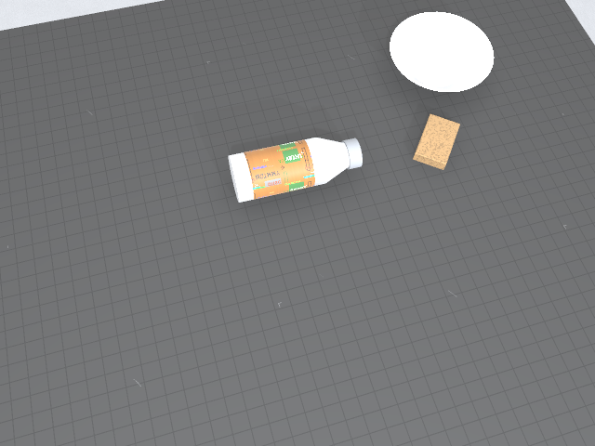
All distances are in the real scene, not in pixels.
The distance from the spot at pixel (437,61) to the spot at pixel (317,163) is 22 cm.
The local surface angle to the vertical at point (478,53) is 42°.
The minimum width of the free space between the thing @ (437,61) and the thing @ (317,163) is 10 cm.
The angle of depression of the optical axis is 64°.
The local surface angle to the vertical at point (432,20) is 42°.
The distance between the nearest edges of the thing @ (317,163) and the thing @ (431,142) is 6 cm.
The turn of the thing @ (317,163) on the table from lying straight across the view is 15°.
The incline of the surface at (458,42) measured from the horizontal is 48°.
